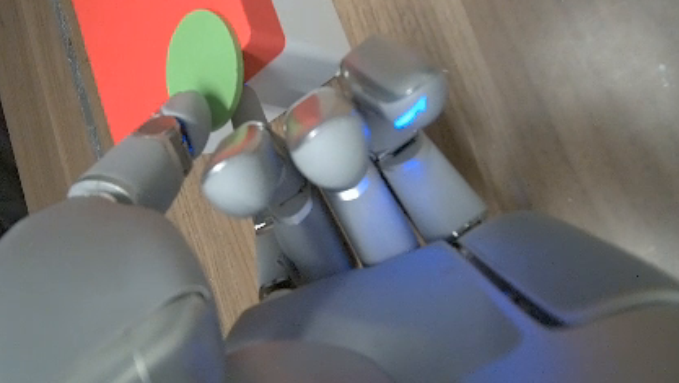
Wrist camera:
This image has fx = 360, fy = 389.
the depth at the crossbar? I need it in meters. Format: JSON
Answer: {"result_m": null}
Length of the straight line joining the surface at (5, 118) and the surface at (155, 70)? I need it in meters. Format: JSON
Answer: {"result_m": 0.548}
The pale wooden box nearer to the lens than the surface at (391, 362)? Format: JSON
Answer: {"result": null}
